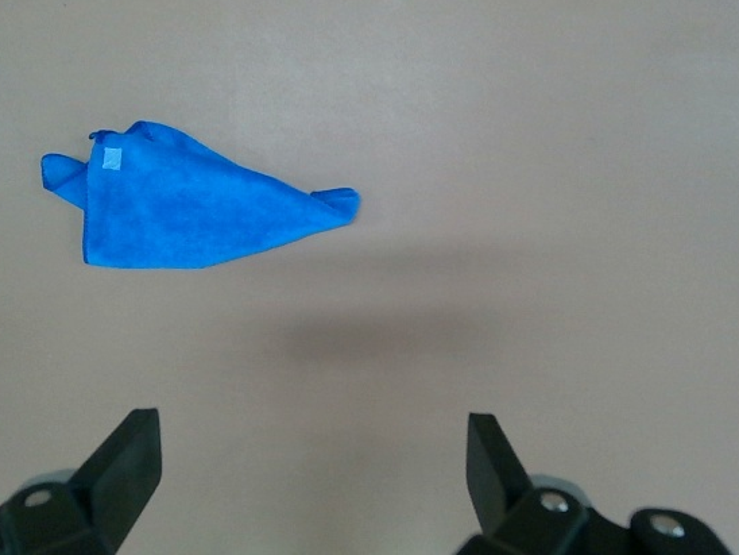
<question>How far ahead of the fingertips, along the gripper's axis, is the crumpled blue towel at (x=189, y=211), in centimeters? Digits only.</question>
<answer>37.8</answer>
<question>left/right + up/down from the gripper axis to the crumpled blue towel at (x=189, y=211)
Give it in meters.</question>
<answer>0.153 left / 0.039 up</answer>
